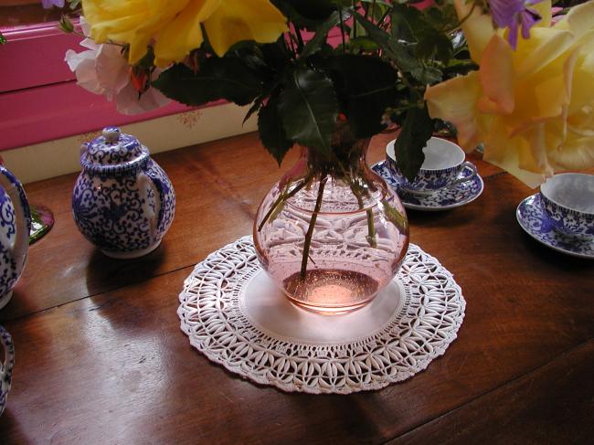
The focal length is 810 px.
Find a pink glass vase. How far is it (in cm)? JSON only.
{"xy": [331, 229], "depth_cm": 74.2}
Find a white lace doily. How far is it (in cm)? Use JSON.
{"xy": [312, 338], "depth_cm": 75.5}
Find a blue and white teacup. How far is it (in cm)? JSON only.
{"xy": [434, 167], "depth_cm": 103.8}
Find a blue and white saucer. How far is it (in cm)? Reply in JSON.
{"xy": [435, 197], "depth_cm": 97.7}
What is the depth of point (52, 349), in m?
0.759
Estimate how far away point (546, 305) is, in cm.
80.6
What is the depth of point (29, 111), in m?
1.083
